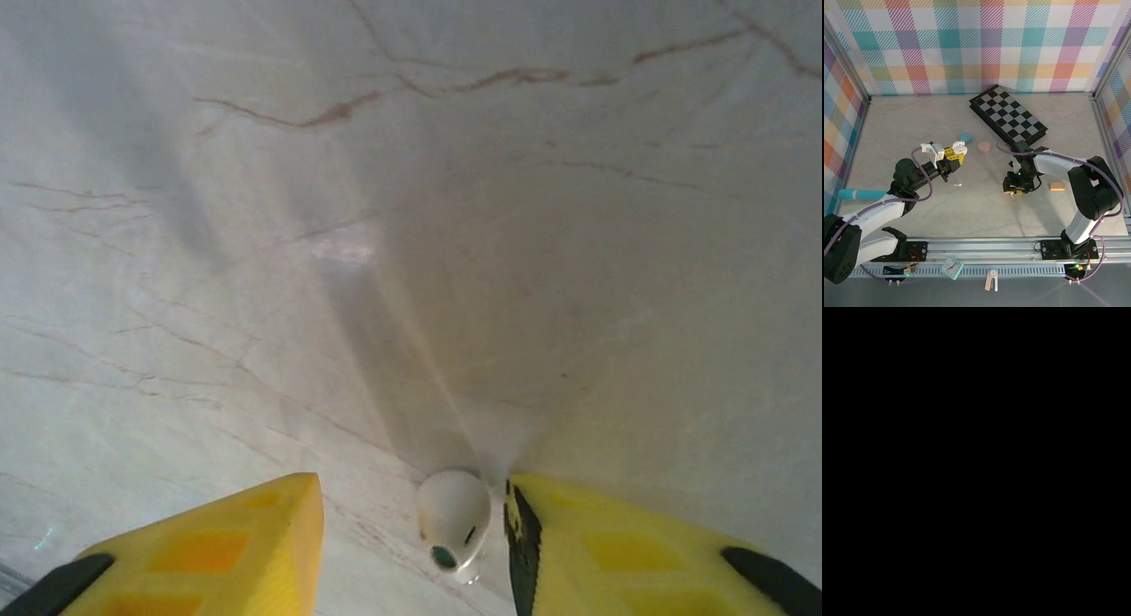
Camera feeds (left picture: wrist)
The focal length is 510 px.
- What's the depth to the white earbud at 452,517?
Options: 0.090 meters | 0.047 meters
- 0.090 meters
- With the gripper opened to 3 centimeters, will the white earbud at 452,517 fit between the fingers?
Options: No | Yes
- Yes
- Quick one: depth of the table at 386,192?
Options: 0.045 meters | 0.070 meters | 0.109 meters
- 0.070 meters
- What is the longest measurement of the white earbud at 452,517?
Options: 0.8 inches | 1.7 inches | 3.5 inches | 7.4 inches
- 0.8 inches
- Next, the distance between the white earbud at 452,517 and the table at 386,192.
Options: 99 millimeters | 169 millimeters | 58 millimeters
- 58 millimeters
